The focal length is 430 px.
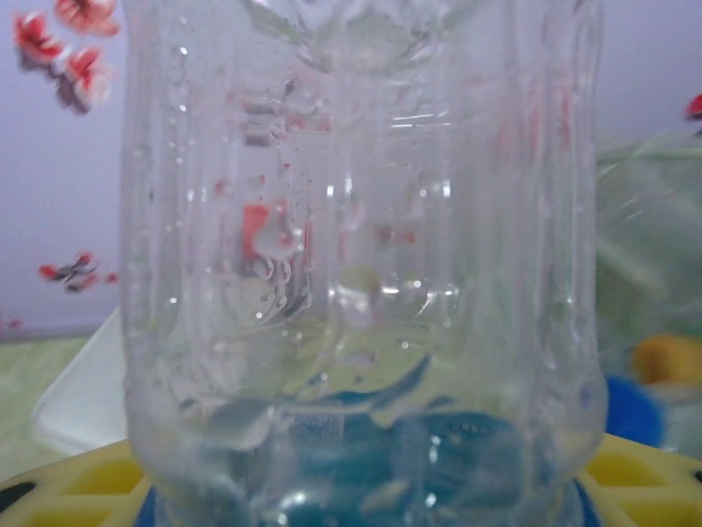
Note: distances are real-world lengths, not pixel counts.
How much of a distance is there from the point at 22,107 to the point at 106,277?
25.6 centimetres

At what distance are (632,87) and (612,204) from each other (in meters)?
0.176

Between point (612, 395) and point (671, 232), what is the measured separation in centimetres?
22.6

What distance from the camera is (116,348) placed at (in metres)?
0.511

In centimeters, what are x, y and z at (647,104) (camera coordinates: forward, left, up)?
(42.9, -29.8, 16.2)

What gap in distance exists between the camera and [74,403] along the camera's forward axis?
0.466 metres

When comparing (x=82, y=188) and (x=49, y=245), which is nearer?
(x=82, y=188)

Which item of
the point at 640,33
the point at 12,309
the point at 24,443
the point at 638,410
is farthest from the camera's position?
the point at 12,309

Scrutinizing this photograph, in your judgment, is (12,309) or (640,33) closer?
(640,33)

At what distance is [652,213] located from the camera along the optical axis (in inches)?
12.82

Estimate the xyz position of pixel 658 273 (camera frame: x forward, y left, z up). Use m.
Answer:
(0.357, -0.258, -0.008)

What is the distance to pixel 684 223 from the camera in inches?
12.70

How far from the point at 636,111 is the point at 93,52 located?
1.791 ft

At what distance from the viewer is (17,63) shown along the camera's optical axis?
0.418 m

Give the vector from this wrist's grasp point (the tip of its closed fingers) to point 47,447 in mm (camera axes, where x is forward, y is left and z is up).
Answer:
(444, 391, -196)

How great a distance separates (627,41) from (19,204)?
2.317ft

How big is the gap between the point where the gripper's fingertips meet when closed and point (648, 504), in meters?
0.053

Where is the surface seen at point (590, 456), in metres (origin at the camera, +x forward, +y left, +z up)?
(0.068, -0.038, -0.031)

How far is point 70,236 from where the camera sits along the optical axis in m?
0.573

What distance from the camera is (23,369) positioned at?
24.97 inches

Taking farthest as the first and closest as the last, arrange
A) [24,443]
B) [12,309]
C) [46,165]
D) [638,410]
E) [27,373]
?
[12,309], [27,373], [24,443], [46,165], [638,410]

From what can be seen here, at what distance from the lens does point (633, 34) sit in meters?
0.385

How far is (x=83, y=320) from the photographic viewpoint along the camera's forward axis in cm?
68.7

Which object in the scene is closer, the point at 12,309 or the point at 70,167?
the point at 70,167

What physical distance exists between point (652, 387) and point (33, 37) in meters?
0.560

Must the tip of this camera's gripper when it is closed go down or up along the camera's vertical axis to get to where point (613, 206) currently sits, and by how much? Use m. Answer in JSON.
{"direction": "up", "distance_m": 0.081}

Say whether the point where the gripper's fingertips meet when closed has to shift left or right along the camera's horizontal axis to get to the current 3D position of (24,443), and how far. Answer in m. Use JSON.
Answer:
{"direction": "left", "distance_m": 0.428}
